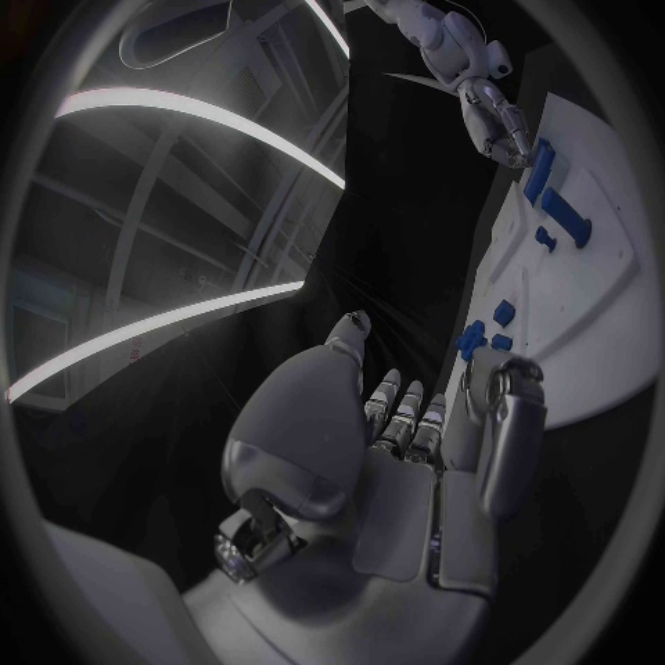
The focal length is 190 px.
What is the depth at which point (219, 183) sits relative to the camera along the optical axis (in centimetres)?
170.1

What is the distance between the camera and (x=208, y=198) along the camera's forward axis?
165.5cm

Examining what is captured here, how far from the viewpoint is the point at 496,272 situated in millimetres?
181

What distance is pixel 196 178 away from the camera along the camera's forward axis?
1427 mm

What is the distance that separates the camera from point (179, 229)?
1514 millimetres

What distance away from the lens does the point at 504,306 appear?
12.2 centimetres
